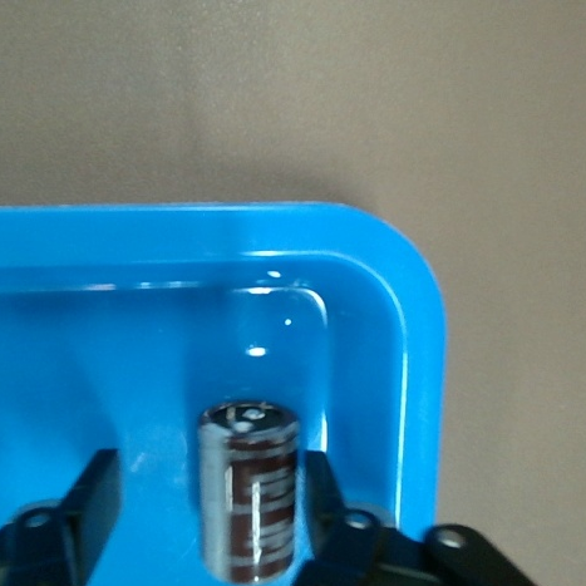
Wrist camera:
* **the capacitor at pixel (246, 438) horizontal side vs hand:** Right.
